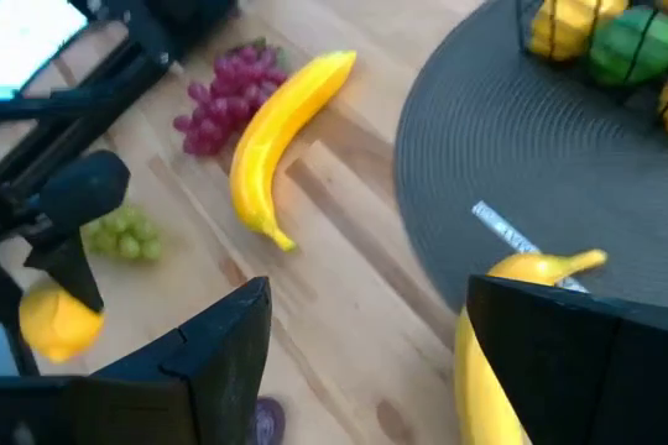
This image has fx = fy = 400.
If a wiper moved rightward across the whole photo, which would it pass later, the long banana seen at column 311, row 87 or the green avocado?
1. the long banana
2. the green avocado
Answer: 2
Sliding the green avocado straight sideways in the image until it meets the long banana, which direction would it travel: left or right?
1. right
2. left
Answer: 2
